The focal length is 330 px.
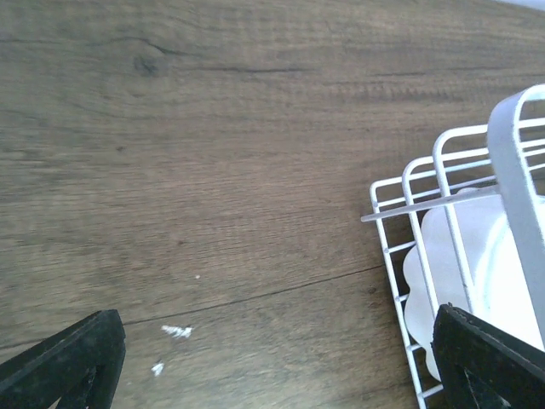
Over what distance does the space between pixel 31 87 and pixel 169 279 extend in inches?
4.61

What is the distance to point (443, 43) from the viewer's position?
0.895ft

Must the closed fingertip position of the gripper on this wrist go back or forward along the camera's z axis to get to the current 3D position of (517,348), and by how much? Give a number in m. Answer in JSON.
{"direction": "back", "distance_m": 0.029}

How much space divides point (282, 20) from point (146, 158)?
0.426 ft

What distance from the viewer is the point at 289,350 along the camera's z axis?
0.192 meters

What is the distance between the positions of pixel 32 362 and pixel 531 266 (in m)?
0.140

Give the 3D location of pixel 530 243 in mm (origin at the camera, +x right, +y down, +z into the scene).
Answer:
(83, 12, 108)

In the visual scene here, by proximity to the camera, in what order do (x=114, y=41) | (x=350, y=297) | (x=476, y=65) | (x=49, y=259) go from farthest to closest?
(x=476, y=65) > (x=350, y=297) > (x=114, y=41) > (x=49, y=259)

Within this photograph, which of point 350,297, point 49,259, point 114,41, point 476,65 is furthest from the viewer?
point 476,65

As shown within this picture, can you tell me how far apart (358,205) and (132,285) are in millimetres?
144

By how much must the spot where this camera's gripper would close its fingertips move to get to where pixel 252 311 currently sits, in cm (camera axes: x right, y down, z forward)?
(-1.4, 2.4, 9.2)

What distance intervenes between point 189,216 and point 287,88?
10.3 centimetres

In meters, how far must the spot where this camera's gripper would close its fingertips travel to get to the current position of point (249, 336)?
0.098

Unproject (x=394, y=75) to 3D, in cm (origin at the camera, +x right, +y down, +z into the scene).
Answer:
(8.9, -9.9, 24.9)

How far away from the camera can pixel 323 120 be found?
0.221 m

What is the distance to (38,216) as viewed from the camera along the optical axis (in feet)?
0.514

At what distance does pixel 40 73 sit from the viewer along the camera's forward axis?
165 mm

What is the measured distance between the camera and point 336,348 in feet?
0.665

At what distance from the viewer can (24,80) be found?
16.2 cm

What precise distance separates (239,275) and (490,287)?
0.132 meters

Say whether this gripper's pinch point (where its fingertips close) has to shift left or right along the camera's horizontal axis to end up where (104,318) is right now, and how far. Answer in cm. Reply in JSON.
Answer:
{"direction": "left", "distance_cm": 4.5}

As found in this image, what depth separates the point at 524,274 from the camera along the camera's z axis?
0.113 m

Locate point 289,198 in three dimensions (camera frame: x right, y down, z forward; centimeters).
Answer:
(0.9, -0.5, 20.5)

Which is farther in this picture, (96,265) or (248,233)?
(248,233)

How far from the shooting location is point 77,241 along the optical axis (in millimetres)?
161

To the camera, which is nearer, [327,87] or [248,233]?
[248,233]
